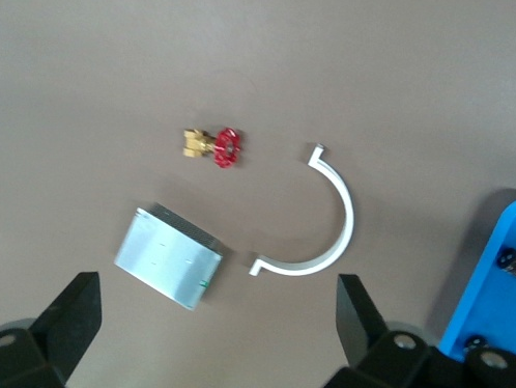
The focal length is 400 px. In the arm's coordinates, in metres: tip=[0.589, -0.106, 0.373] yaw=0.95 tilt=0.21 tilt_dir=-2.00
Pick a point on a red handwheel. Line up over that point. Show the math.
Red handwheel: pixel (227, 143)
Spot straight below the gripper: (295, 154)
Offset right in the picture ≈ -0.082 m
Offset up in the picture ≈ 0.018 m
Picture right, in the arm's axes = (cos(yaw), sin(yaw)) = (cos(0.95), sin(0.95)) = (0.582, 0.813)
Picture up, in the arm's axes = (-sin(yaw), cos(yaw)) = (-0.813, 0.582)
Move = offset right × picture right + offset up × picture up = -0.082 × (0.582, 0.813) + 0.018 × (-0.813, 0.582) = (-0.062, -0.056) m
Goal = tip + move = (0.589, -0.106) + (-0.062, -0.056) = (0.527, -0.162) m
Distance to move = √((-0.062)² + (-0.056)²) = 0.084 m
Already lined up (within 0.02 m)? 0.084 ≥ 0.02, so no
